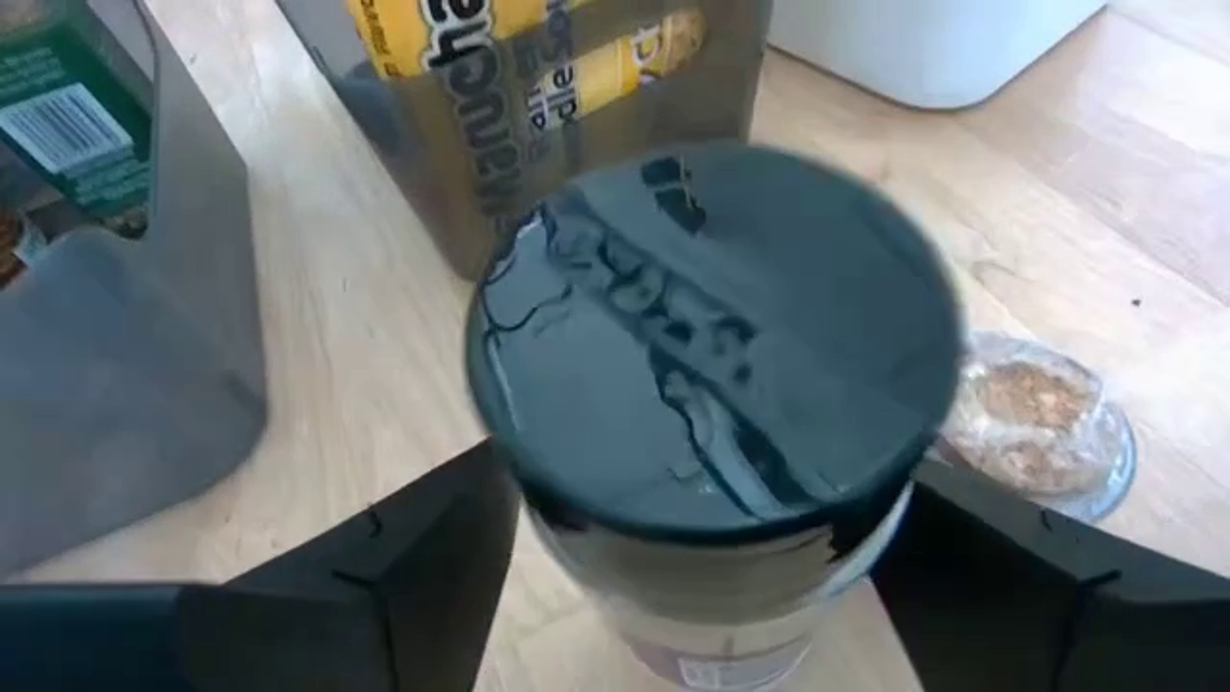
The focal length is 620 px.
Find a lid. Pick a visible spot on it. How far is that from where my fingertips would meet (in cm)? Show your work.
Where the fingertips would meet: pixel (678, 455), depth ≈ 10.9 cm
Lid: pixel (715, 343), depth ≈ 6.3 cm
Ahead = object depth − fingertip depth = 6.3 − 10.9 = -4.6 cm
Right of the fingertips ≈ -0.1 cm
Down from the fingertips ≈ -1.9 cm
Total distance = √(ahead² + right² + down²) = √((-4.6)² + (-0.1)² + (-1.9)²) = 5.0 cm
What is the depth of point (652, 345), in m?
0.064
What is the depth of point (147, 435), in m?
0.155
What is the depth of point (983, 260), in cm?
18.9
